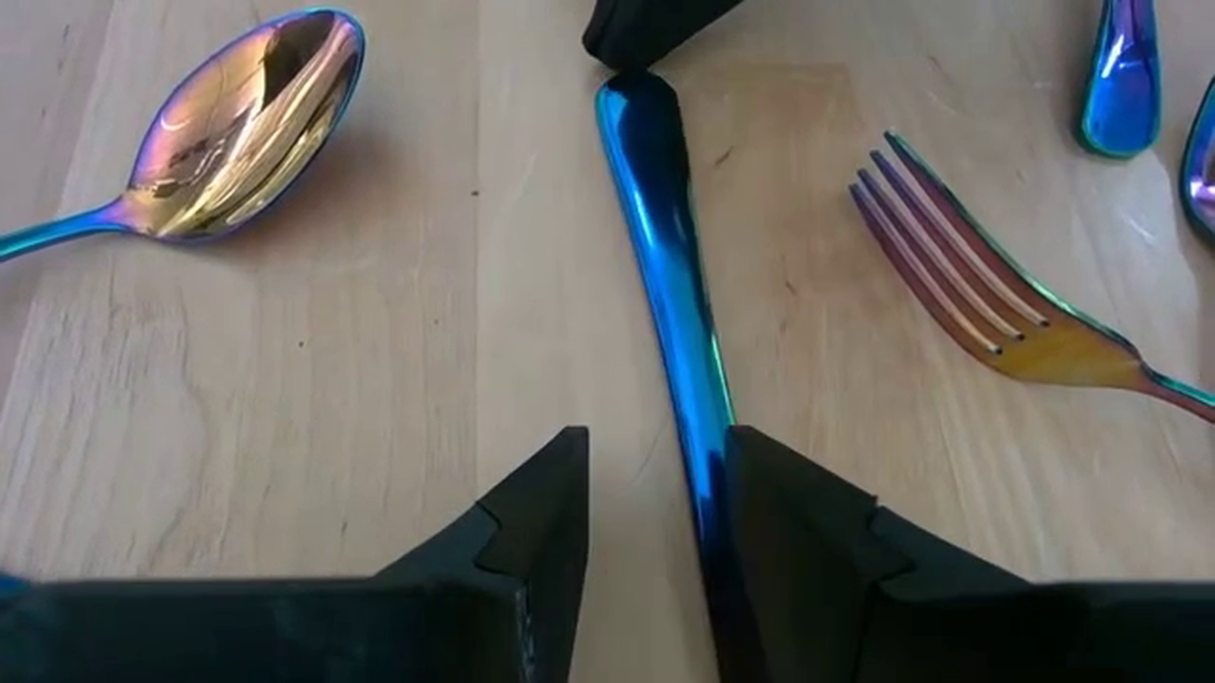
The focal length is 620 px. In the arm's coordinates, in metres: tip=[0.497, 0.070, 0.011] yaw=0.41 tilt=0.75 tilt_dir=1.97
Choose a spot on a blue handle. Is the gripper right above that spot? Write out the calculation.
Blue handle: at (669, 323)
Where the gripper would land: (664, 465)
Offset right in the picture ≈ 0.001 m
Offset up in the picture ≈ 0.027 m
Picture right, in the arm's axes = (cos(yaw), sin(yaw)) = (cos(0.41), sin(0.41)) = (0.917, 0.399)
Picture up, in the arm's axes = (-sin(yaw), cos(yaw)) = (-0.399, 0.917)
Move = offset right × picture right + offset up × picture up = 0.001 × (0.917, 0.399) + 0.027 × (-0.399, 0.917) = (-0.010, 0.025) m
New position = tip + move = (0.497, 0.070) + (-0.010, 0.025) = (0.487, 0.095) m
Length of the move = √((-0.010)² + 0.025²) = 0.027 m
Lined up (within 0.02 m)? 0.027 ≥ 0.02, so no
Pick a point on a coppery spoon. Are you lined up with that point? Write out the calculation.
Coppery spoon: at (238, 122)
Where the gripper would land: (664, 465)
Offset right in the picture ≈ -0.087 m
Offset up in the picture ≈ 0.065 m
Picture right, in the arm's axes = (cos(yaw), sin(yaw)) = (cos(0.41), sin(0.41)) = (0.917, 0.399)
Picture up, in the arm's axes = (-sin(yaw), cos(yaw)) = (-0.399, 0.917)
Move = offset right × picture right + offset up × picture up = -0.087 × (0.917, 0.399) + 0.065 × (-0.399, 0.917) = (-0.106, 0.025) m
New position = tip + move = (0.497, 0.070) + (-0.106, 0.025) = (0.391, 0.095) m
Length of the move = √((-0.106)² + 0.025²) = 0.109 m
Lined up (within 0.02 m)? 0.109 ≥ 0.02, so no
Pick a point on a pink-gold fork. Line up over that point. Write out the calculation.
Pink-gold fork: at (988, 306)
Where the gripper would land: (664, 465)
Offset right in the picture ≈ 0.062 m
Offset up in the picture ≈ 0.028 m
Picture right, in the arm's axes = (cos(yaw), sin(yaw)) = (cos(0.41), sin(0.41)) = (0.917, 0.399)
Picture up, in the arm's axes = (-sin(yaw), cos(yaw)) = (-0.399, 0.917)
Move = offset right × picture right + offset up × picture up = 0.062 × (0.917, 0.399) + 0.028 × (-0.399, 0.917) = (0.046, 0.050) m
New position = tip + move = (0.497, 0.070) + (0.046, 0.050) = (0.543, 0.120) m
Length of the move = √(0.046² + 0.050²) = 0.068 m
Already lined up (within 0.02 m)? 0.068 ≥ 0.02, so no
